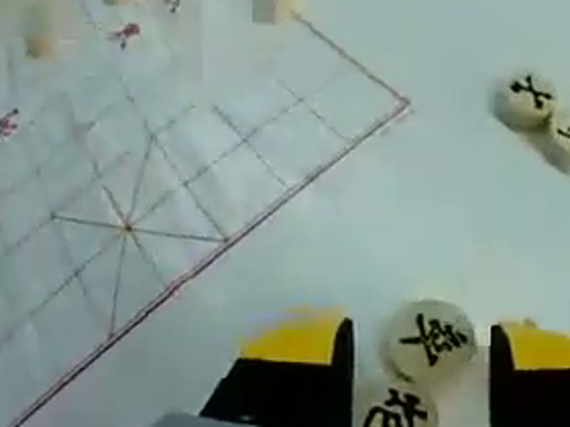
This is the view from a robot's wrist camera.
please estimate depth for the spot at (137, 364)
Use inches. 5.6 in.
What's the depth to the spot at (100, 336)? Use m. 0.148 m.
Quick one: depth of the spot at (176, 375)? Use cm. 13.9 cm.
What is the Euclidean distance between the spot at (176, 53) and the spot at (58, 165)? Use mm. 80 mm.
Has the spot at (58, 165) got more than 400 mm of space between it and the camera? No.
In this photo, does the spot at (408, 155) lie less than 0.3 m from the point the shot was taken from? Yes.
